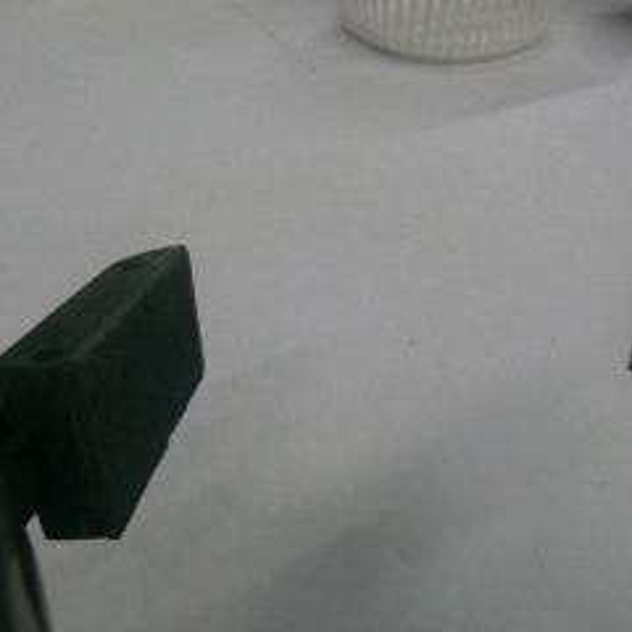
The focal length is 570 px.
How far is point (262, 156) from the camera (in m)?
0.229
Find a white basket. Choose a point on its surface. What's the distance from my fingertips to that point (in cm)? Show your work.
Where the fingertips would meet: at (415, 291), depth: about 10.8 cm
White basket: at (433, 30), depth: about 28.4 cm
Ahead = object depth - fingertip depth = 28.4 - 10.8 = 17.6 cm
Right of the fingertips: about 1.7 cm
Down from the fingertips: about -13.8 cm
Distance = sqrt(ahead^2 + right^2 + down^2) = sqrt(17.6^2 + 1.7^2 + (-13.8)^2) = 22.4 cm
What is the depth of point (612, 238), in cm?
21.2
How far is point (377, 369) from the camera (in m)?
0.161
